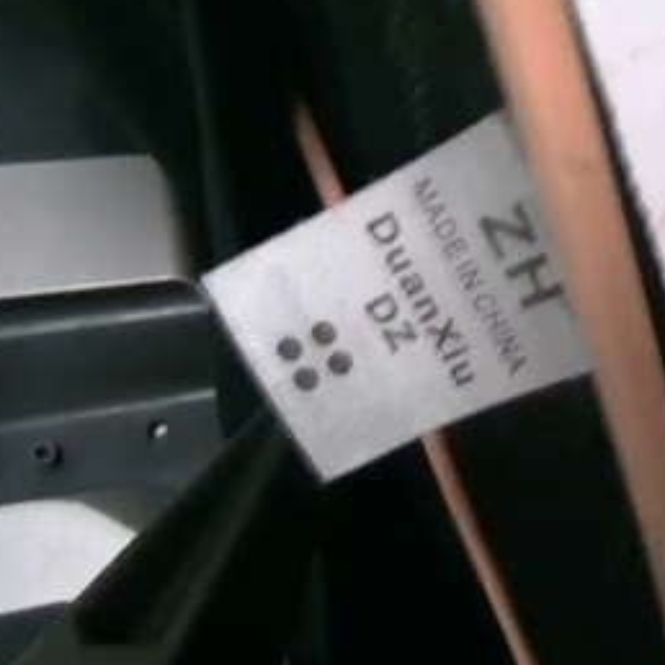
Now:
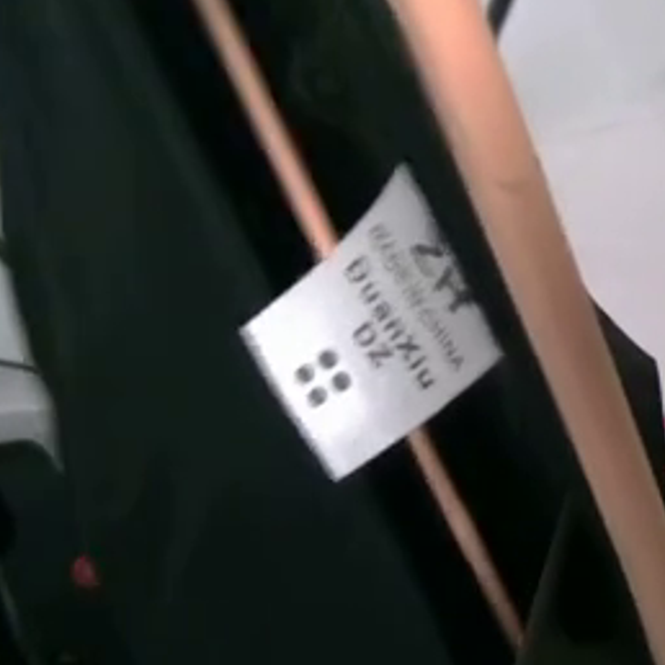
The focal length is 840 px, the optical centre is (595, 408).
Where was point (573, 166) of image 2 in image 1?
out of view
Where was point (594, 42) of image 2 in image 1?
out of view
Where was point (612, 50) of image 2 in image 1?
out of view
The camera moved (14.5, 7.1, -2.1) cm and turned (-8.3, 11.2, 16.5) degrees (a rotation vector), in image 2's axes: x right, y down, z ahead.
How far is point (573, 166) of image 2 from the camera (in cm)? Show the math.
In image 1: out of view, so can't triangulate
Estimated depth ≈ 146.0 cm
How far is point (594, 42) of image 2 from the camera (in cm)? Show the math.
In image 1: out of view, so can't triangulate
Estimated depth ≈ 157.3 cm
